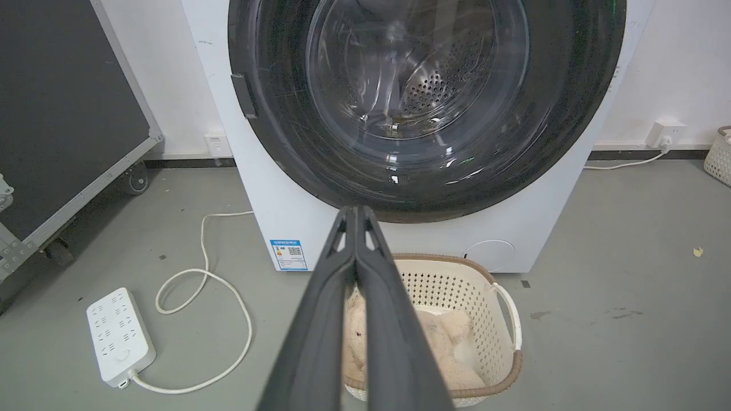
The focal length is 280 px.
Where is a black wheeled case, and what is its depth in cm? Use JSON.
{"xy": [62, 115], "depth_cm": 72.4}
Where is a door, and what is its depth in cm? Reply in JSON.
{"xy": [285, 137], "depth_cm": 42.8}
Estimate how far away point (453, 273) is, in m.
0.55
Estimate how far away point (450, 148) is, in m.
0.48
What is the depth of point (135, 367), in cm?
54.5
